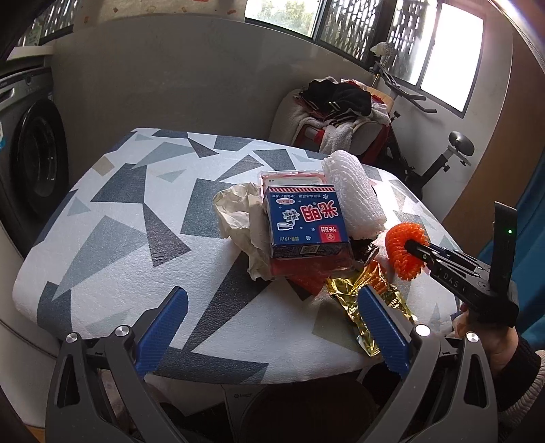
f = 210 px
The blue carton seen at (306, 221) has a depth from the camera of 22.4 centimeters.
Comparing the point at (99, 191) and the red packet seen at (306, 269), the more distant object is the point at (99, 191).
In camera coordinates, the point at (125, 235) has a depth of 24.1 centimeters.
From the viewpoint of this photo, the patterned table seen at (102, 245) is 21.8 centimeters away.
